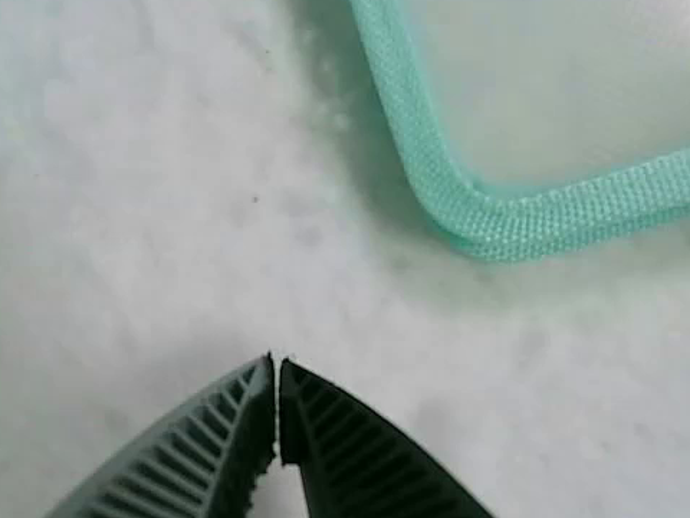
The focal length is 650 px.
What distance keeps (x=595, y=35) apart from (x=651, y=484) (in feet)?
0.317

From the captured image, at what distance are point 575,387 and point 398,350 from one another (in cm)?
3.7

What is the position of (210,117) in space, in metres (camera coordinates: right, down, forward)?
(-0.033, -0.035, 0.157)

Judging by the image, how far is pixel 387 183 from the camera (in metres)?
0.149

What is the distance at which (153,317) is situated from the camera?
0.149 m

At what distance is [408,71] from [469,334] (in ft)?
0.194

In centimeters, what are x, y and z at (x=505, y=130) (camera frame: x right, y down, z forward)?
(3.6, -2.9, 14.9)

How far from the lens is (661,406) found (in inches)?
5.31

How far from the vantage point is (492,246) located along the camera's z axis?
0.135 meters

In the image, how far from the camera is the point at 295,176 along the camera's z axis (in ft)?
0.500

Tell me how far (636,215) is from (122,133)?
117mm

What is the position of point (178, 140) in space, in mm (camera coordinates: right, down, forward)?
(-41, -29, 157)

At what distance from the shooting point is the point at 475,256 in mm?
139

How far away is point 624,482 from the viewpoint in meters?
0.133

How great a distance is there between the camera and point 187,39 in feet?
0.532

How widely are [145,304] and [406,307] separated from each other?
0.060 m

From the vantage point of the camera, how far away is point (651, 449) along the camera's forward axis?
13.4 centimetres

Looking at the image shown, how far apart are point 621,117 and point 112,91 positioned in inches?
4.73
